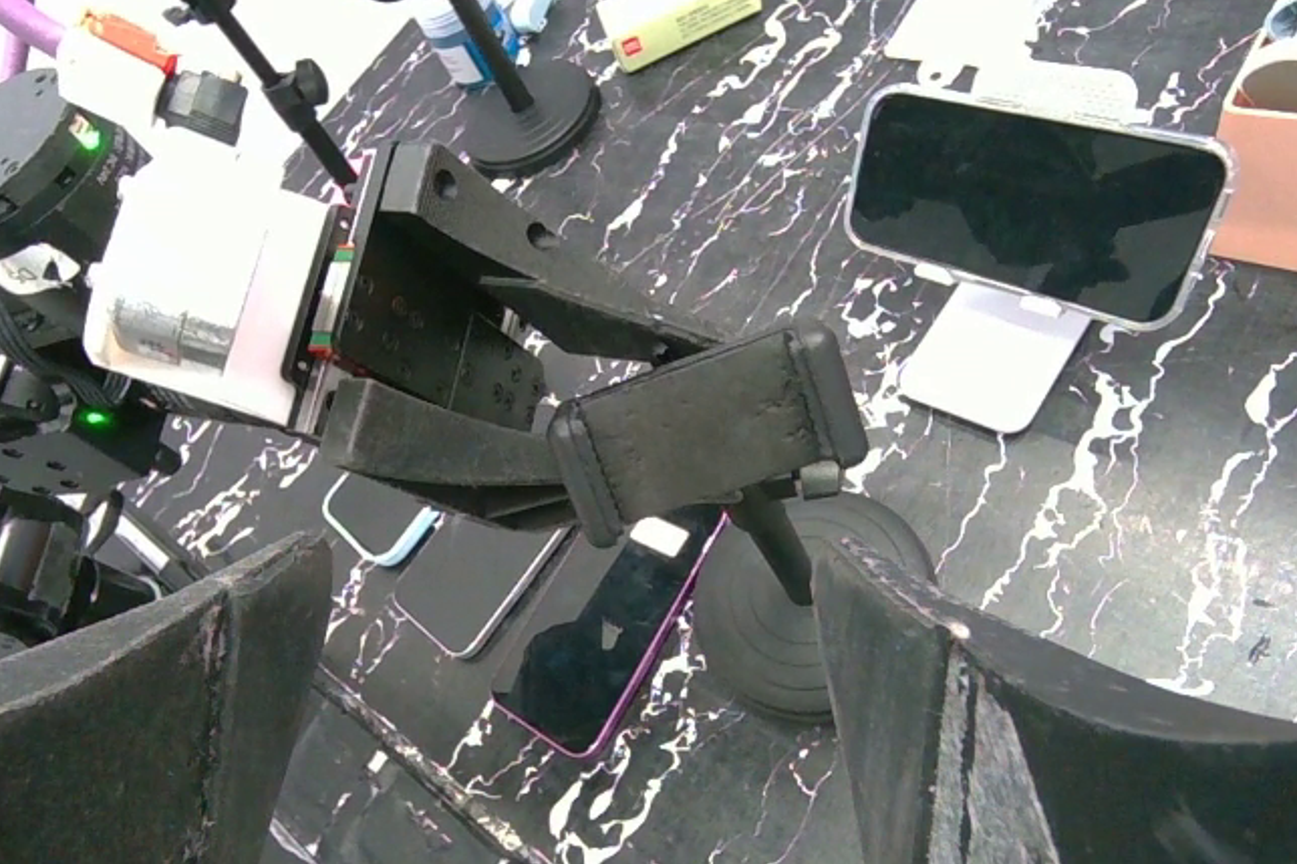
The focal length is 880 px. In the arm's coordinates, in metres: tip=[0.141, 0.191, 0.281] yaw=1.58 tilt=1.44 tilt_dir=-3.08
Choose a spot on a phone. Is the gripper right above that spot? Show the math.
Phone: pixel (572, 671)
Going straight down, the gripper lands at: (843, 809)
Error right in the image ≈ -0.120 m
Error up in the image ≈ 0.073 m
Image right, in the arm's axes = (cos(yaw), sin(yaw)) = (cos(1.58), sin(1.58)) = (-0.009, 1.000)
Image up, in the arm's axes = (-sin(yaw), cos(yaw)) = (-1.000, -0.009)
Move = error right × image right + error up × image up = -0.120 × (-0.009, 1.000) + 0.073 × (-1.000, -0.009) = (-0.072, -0.121) m
Goal = tip + move = (0.141, 0.191) + (-0.072, -0.121) = (0.069, 0.070) m
Length of the move = √((-0.072)² + (-0.121)²) = 0.141 m
Lined up (within 0.02 m)? 0.141 ≥ 0.02, so no
